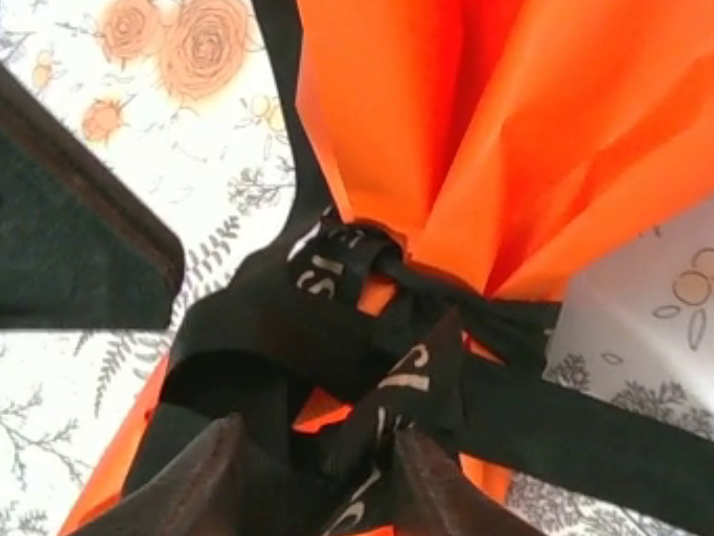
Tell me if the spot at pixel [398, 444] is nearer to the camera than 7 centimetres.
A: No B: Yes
A
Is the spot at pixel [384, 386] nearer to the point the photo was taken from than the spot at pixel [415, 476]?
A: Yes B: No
B
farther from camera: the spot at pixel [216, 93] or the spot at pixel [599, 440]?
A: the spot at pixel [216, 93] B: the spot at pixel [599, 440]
A
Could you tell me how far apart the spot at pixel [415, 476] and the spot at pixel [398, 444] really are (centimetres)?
1.9 centimetres.
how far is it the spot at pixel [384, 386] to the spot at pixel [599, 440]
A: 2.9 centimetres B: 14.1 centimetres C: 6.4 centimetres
C
